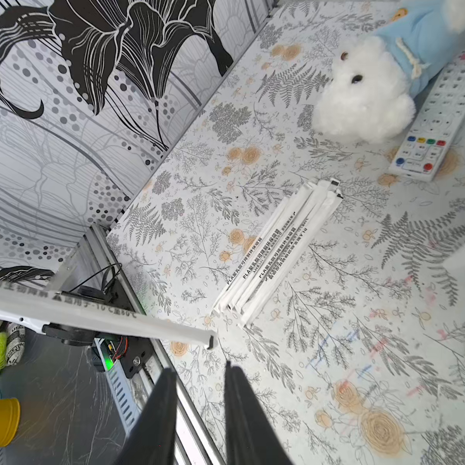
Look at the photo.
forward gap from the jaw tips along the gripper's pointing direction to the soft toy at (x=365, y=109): 0.31 m
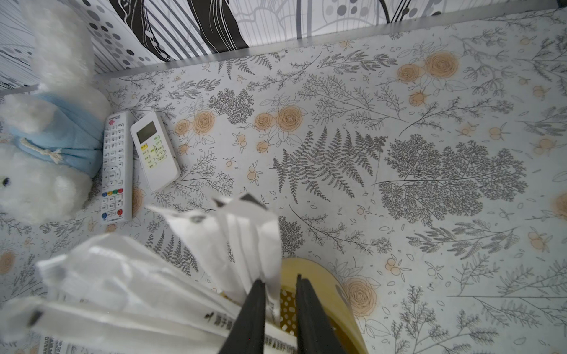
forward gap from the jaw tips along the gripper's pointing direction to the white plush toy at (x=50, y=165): 0.20 m
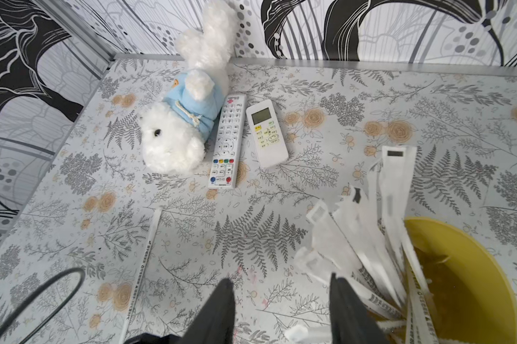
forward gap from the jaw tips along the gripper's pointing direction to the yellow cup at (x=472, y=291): 0.08 m
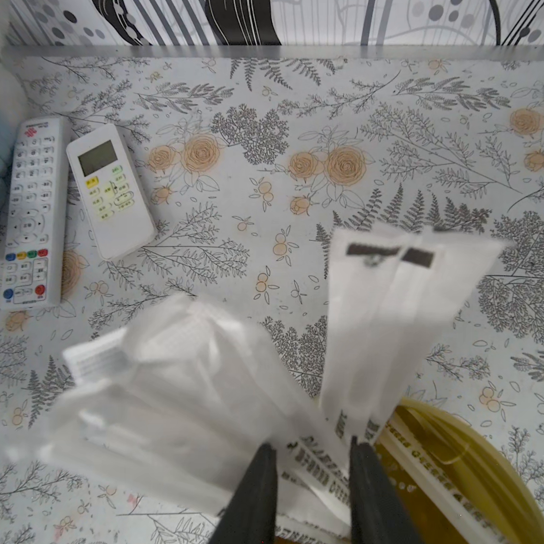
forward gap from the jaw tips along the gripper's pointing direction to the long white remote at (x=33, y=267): 0.20 m
